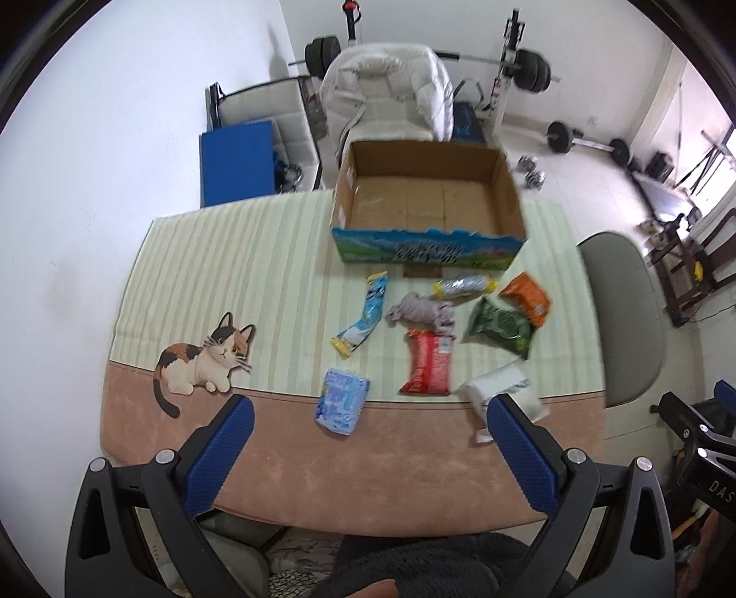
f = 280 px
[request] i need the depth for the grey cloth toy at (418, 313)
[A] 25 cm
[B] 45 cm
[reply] B
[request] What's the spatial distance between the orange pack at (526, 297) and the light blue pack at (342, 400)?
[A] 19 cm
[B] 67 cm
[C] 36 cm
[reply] C
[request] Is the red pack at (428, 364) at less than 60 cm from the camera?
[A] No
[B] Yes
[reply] B
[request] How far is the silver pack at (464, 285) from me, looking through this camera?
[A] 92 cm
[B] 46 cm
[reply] B
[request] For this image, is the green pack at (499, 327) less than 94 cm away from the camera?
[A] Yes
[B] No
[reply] A
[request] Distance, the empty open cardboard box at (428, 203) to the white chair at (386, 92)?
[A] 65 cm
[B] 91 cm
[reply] B
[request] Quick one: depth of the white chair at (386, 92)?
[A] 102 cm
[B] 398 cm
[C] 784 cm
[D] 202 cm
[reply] A
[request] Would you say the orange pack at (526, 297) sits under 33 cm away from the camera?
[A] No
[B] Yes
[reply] A
